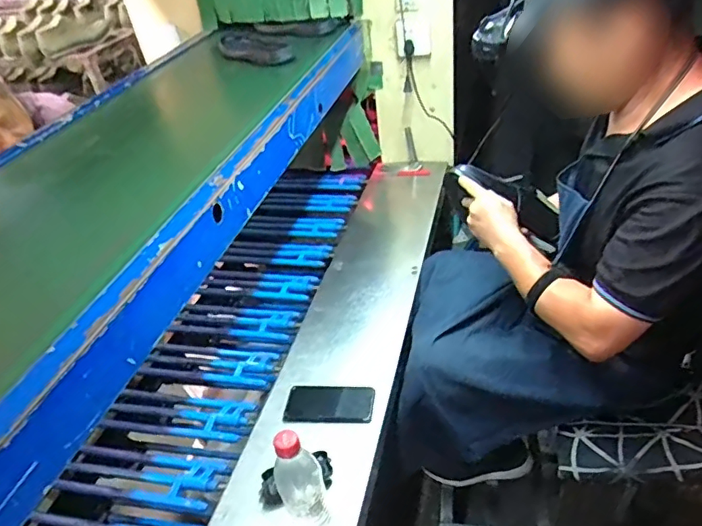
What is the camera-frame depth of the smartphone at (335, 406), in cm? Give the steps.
Opposite edges: (285, 404), (373, 404)
Actual size across the line of sight ≈ 16.2 cm
Size in pixels = 373 - 285 = 88 px
Focal length ≈ 540 px
Distance = focal length × actual size / size in pixels = 540 × 16.2 / 88 = 99.4 cm
